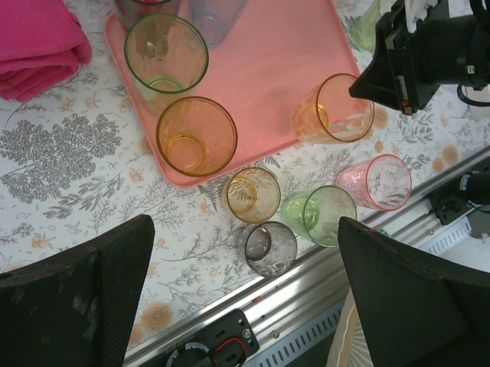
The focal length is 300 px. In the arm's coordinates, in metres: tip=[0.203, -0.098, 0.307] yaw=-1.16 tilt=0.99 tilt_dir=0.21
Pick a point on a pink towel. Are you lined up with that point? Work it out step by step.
Pink towel: at (44, 46)
Going straight down, the gripper lands at: (187, 214)
Gap right in the image ≈ -0.169 m
Gap up in the image ≈ 0.189 m
Image right, in the arm's axes = (cos(yaw), sin(yaw)) = (cos(-1.16), sin(-1.16)) = (0.399, -0.917)
Image up, in the arm's axes = (-sin(yaw), cos(yaw)) = (0.917, 0.399)
Move = gap right × image right + gap up × image up = -0.169 × (0.399, -0.917) + 0.189 × (0.917, 0.399) = (0.106, 0.230) m
Target = tip + move = (0.203, -0.098) + (0.106, 0.230) = (0.309, 0.132) m
Length of the move = √(0.106² + 0.230²) = 0.253 m
Lined up (within 0.02 m)? 0.253 ≥ 0.02, so no
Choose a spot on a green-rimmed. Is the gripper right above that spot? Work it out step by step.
Green-rimmed: at (314, 212)
Going straight down, the gripper lands at: (187, 214)
Gap right in the image ≈ 0.202 m
Gap up in the image ≈ 0.003 m
Image right, in the arm's axes = (cos(yaw), sin(yaw)) = (cos(-1.16), sin(-1.16)) = (0.399, -0.917)
Image up, in the arm's axes = (-sin(yaw), cos(yaw)) = (0.917, 0.399)
Move = gap right × image right + gap up × image up = 0.202 × (0.399, -0.917) + 0.003 × (0.917, 0.399) = (0.083, -0.184) m
Target = tip + move = (0.203, -0.098) + (0.083, -0.184) = (0.286, -0.282) m
Length of the move = √(0.083² + (-0.184)²) = 0.202 m
Lined up (within 0.02 m)? 0.202 ≥ 0.02, so no
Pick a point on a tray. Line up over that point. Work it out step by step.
Tray: at (286, 45)
Going straight down, the gripper lands at: (187, 214)
Gap right in the image ≈ 0.158 m
Gap up in the image ≈ 0.279 m
Image right, in the arm's axes = (cos(yaw), sin(yaw)) = (cos(-1.16), sin(-1.16)) = (0.399, -0.917)
Image up, in the arm's axes = (-sin(yaw), cos(yaw)) = (0.917, 0.399)
Move = gap right × image right + gap up × image up = 0.158 × (0.399, -0.917) + 0.279 × (0.917, 0.399) = (0.319, -0.034) m
Target = tip + move = (0.203, -0.098) + (0.319, -0.034) = (0.522, -0.132) m
Length of the move = √(0.319² + (-0.034)²) = 0.321 m
Lined up to begin with (within 0.02 m)? 0.321 ≥ 0.02, so no
